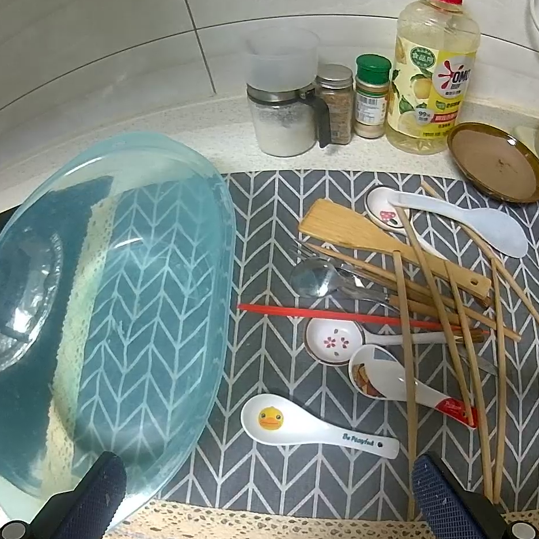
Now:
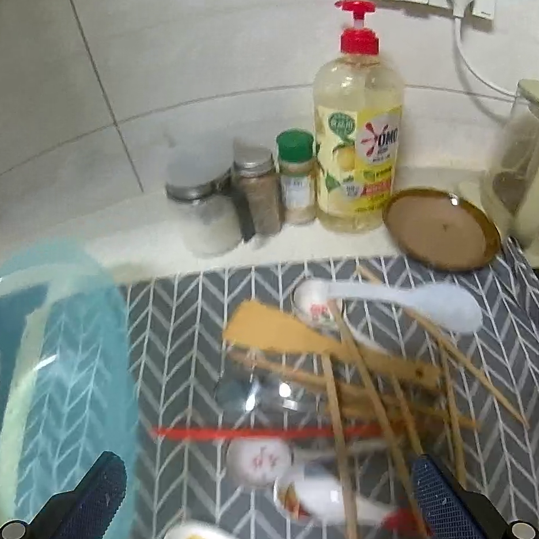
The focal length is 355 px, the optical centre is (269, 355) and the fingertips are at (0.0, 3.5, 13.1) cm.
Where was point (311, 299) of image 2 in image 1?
[381, 204]
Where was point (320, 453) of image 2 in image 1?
[388, 339]
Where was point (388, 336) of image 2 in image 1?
[447, 246]
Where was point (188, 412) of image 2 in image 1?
[266, 292]
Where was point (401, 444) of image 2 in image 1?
[456, 341]
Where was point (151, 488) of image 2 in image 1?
[228, 362]
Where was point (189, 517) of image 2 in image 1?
[264, 390]
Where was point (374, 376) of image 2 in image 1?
[435, 278]
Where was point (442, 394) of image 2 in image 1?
[491, 305]
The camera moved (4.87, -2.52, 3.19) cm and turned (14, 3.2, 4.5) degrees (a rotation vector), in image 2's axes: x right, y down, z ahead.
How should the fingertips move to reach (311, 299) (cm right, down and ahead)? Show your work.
Same point in image 1: (381, 204)
Lens distortion: too large to triangulate
Estimated depth: about 33.5 cm
Right of the camera: about 4.1 cm
Down from the camera: about -5.4 cm
Offset = (right, down, depth) - fingertips = (4.1, -5.4, 33.5) - (0.0, 3.5, 13.1) = (4.1, -8.9, 20.4) cm
Is that point where the fingertips would close? no
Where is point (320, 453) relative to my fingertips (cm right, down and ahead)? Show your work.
Same point in image 1: (388, 339)
Lens distortion: small
Without the rotation = (388, 339) rotated by (-14, -3.2, -4.5) degrees = (370, 418)
Parallax in x = 370 - 320 = 50 px
Pixels from centre = 370 - 269 = 101 px
Depth = (focal length * move right - pixels from centre * move ahead) / parallax = (355 * 4.87 - 101 * 3.19) / 50 = (1728.85 - 322.19) / 50 = 1406.66 / 50 = 28.1 cm
Right of the camera: about 4.2 cm
Down from the camera: about 8.1 cm
Offset = (right, down, depth) - fingertips = (4.2, 8.1, 28.1) - (0.0, 3.5, 13.1) = (4.2, 4.6, 15.0) cm
Is that point where the fingertips would close? no
